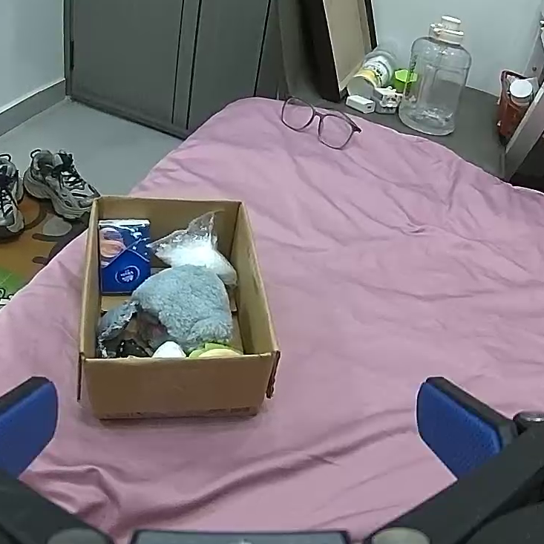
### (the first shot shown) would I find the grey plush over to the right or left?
Left.

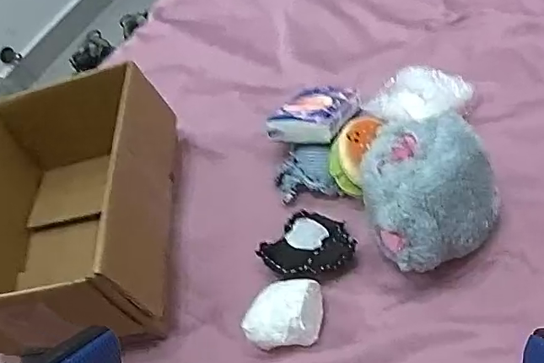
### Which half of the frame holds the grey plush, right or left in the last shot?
Right.

